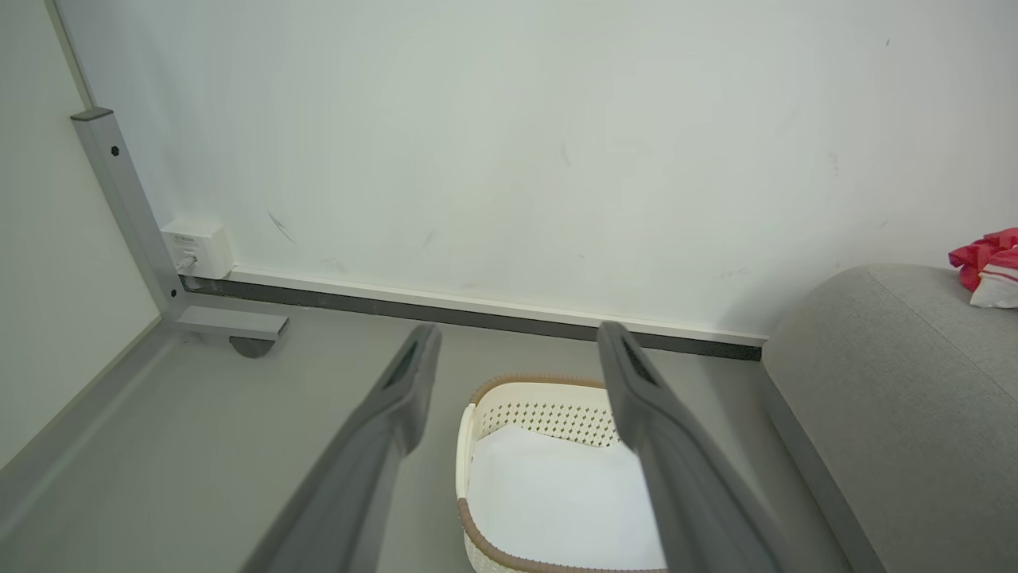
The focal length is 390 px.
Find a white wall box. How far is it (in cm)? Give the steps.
Position in the image: (197, 248)
Endpoints: (197, 219), (197, 276)
Size in the image = 276 − 219 = 57 px
True size ≈ 10.2 cm
Distance = focal length × true size ÷ size in the image = 390 × 10.2 ÷ 57 = 69.8 cm
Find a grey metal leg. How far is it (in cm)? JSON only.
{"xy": [120, 200], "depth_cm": 47.6}
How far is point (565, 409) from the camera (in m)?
0.56
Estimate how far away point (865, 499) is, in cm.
47.1
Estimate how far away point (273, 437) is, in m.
0.56
